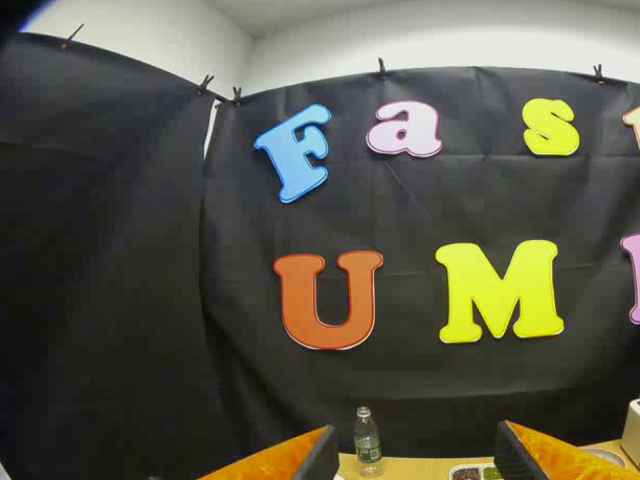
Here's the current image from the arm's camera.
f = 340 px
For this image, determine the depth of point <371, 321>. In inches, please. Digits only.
32.7
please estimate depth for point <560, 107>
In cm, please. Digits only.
77.3
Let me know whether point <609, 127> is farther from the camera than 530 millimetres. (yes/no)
yes
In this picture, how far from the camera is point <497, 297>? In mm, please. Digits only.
727
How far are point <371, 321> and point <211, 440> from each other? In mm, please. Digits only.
668
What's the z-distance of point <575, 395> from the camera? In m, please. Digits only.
0.580
